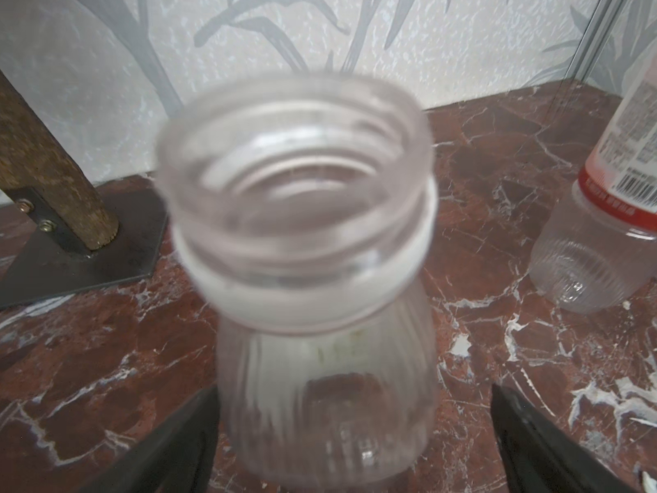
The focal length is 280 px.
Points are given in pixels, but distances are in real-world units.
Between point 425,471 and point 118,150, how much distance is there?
1.675 feet

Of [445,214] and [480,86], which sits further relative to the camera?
[480,86]

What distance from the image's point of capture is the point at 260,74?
1.365 ft

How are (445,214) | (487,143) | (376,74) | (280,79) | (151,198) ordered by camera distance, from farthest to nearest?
1. (376,74)
2. (280,79)
3. (487,143)
4. (151,198)
5. (445,214)

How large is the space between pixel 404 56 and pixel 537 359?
465mm

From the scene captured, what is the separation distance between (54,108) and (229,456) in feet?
1.443

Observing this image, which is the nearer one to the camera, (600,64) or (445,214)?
(445,214)

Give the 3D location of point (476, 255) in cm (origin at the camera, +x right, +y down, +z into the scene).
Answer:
(15.0, 0.8, 26.8)

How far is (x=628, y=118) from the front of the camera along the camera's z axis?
142 mm

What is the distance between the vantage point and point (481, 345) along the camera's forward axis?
211 mm

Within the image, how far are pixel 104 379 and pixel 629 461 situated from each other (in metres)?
0.364

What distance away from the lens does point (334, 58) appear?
430 millimetres

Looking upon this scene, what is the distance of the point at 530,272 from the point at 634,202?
10.3cm

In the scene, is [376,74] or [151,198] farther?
[376,74]

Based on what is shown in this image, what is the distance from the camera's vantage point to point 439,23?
0.441 meters

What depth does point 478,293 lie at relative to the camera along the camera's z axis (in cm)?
24.0

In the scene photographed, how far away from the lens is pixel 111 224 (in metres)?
0.318

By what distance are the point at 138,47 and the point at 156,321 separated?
318 mm

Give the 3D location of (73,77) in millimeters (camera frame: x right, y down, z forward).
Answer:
(-303, -190, 361)

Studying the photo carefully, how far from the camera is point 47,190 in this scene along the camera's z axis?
10.37 inches

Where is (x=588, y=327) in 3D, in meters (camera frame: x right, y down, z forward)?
(0.216, 0.063, 0.210)

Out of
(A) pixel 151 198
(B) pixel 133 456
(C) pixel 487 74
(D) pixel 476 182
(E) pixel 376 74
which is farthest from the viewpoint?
(C) pixel 487 74

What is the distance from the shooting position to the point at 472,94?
0.545m
